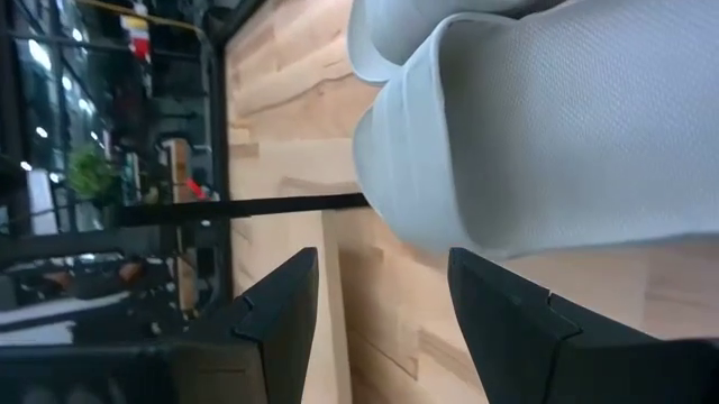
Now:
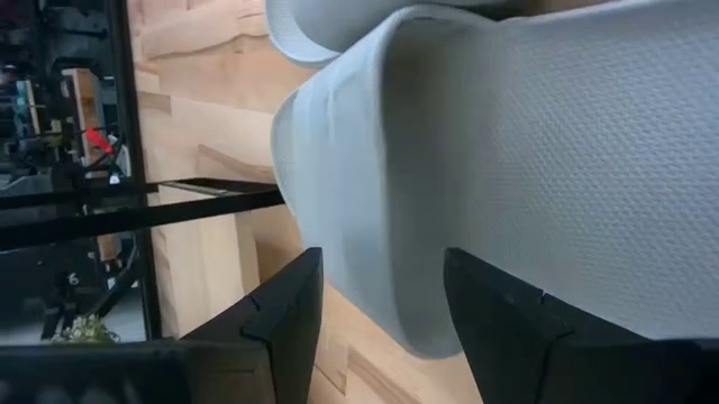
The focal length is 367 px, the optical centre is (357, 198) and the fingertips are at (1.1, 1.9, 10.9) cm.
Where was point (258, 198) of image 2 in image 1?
[342, 197]
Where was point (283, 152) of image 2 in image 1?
[364, 157]
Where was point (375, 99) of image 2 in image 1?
[438, 82]
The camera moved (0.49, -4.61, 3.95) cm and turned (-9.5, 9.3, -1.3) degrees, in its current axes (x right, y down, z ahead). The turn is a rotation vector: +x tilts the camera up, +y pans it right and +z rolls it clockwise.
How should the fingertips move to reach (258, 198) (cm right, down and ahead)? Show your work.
Same point in image 1: (342, 197)
Lens distortion: small
With the camera's turn undone = (342, 197) rotated by (9.5, -9.3, 1.3) degrees = (281, 134)
Shift in y = 134 - 198 = -64 px
Pixels from centre = 134 - 198 = -64 px
Depth = (focal length * move down - pixels from centre * move ahead) / shift = (367 * (-4.61) - (-64) * 3.95) / (-64) = (-1691.87 - (-252.8)) / (-64) = -1439.07 / (-64) = 22.5 cm
Right of the camera = (x - centre x) * depth / focal length = (258 - 357) * 22.5 / 367 = -6.1 cm
Down from the camera = (y - centre y) * depth / focal length = (198 - 198) * 22.5 / 367 = 0.0 cm
Offset = (right, down, depth) - fingertips = (-6.1, 0.0, 22.5) - (1.1, 1.9, 10.9) = (-7.2, -1.9, 11.6) cm
Would closing now pinch that exact spot? no
